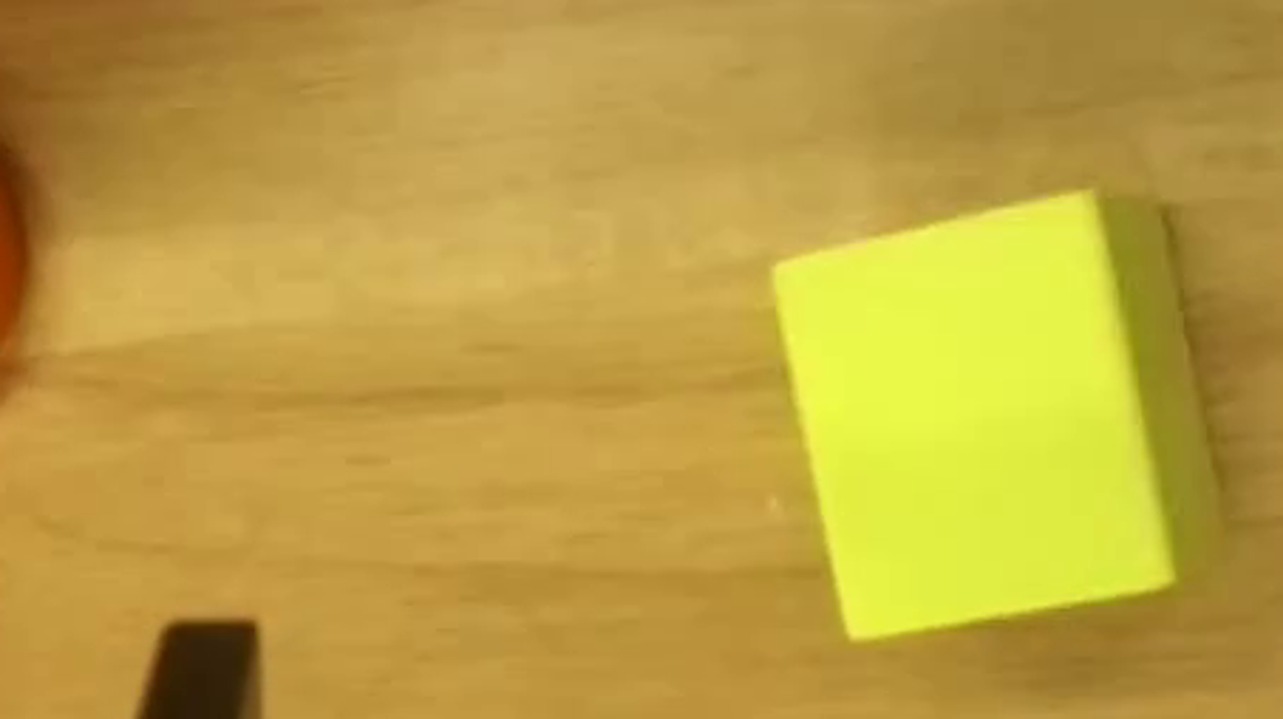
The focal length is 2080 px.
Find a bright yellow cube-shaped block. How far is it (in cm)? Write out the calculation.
Pixel: (972, 329)
Endpoints: (961, 218), (1039, 610)
Span in the image = sqrt((1039 - 961)^2 + (610 - 218)^2) = 400 px
Real span: about 3.4 cm
Distance = focal length * real span / span in the image = 2080 * 3.4 / 400 = 17.7 cm
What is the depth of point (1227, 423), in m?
0.197
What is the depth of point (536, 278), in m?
0.218
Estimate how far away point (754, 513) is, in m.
0.212
